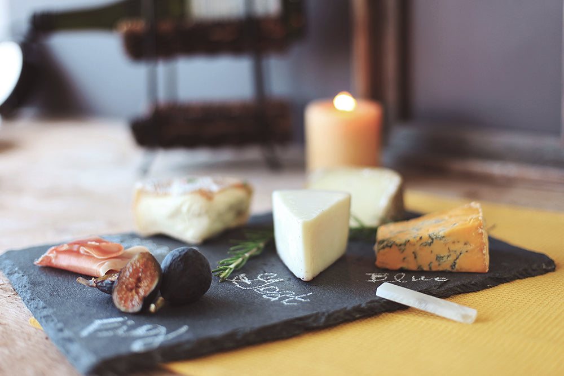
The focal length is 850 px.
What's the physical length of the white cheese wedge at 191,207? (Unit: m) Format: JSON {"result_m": 0.095}
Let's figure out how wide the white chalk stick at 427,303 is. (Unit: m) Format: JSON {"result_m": 0.010}
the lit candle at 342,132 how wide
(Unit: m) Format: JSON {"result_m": 0.071}
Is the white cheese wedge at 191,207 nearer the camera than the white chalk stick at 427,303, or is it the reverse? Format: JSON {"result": "white chalk stick"}
